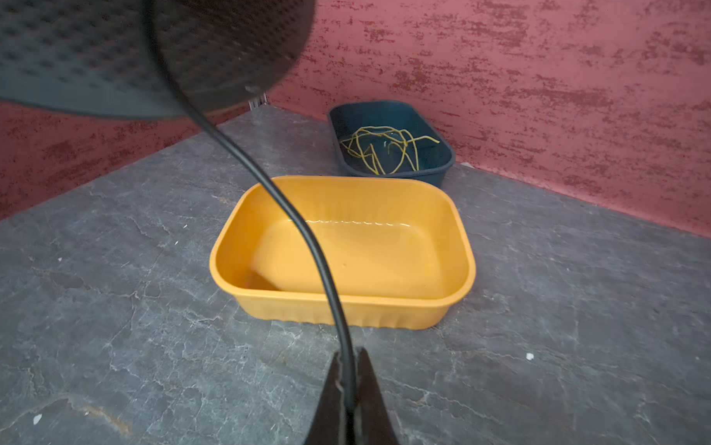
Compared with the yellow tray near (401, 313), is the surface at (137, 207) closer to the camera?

nope

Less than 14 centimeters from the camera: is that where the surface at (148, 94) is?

yep

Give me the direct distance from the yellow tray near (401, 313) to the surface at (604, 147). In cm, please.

roughly 39.4 centimeters

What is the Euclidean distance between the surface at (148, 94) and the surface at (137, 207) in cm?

roughly 40.5 centimeters

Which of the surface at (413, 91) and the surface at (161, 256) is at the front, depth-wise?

the surface at (161, 256)

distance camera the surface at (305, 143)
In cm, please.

roughly 52.9 centimeters

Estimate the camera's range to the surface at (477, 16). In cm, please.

roughly 37.5 centimeters

